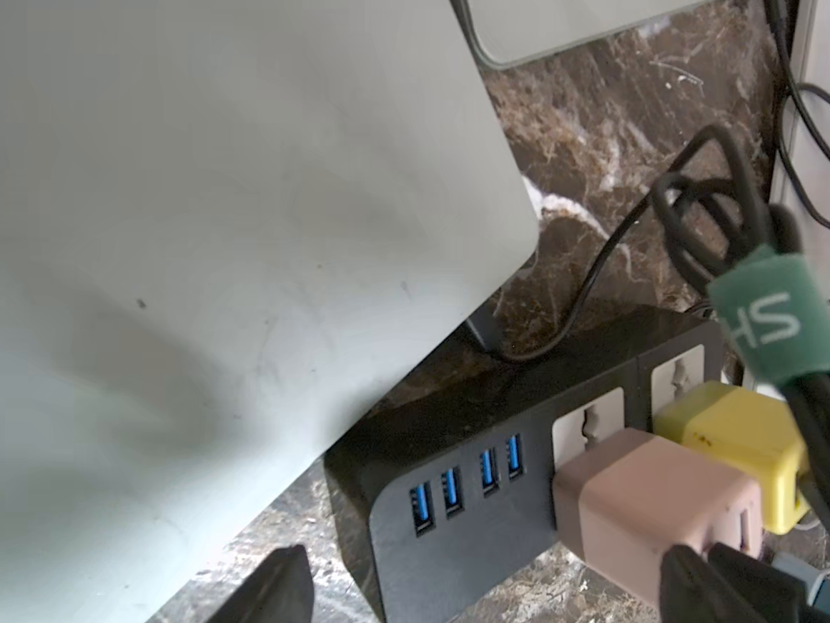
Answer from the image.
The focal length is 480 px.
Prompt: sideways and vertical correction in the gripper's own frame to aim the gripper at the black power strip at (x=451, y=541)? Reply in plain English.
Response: To center the black power strip at (x=451, y=541) on the tool axis, the gripper moves 0.007 meters to the left and 0.027 meters down.

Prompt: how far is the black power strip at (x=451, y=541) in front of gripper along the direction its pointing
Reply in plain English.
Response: Moving straight along its axis, the tool tip reaches the level of the black power strip at (x=451, y=541) after 0.027 meters.

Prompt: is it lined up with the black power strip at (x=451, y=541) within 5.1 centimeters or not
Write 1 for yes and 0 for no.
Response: 1

